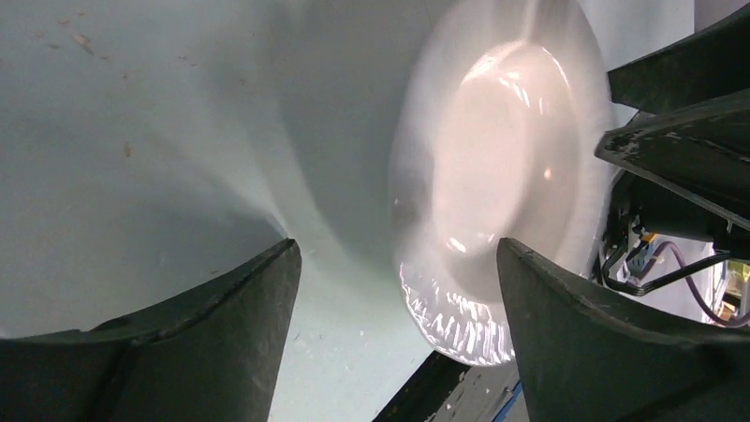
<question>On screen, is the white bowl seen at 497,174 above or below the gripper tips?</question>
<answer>In the picture, the white bowl seen at 497,174 is above the gripper tips.</answer>
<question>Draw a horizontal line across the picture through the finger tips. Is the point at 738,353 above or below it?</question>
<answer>The point at 738,353 appears below the finger tips in the picture.</answer>
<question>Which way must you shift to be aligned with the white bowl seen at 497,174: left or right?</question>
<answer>For the white bowl seen at 497,174, it's right.</answer>
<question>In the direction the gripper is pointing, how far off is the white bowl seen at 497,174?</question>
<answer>About 70 mm, forward only.</answer>
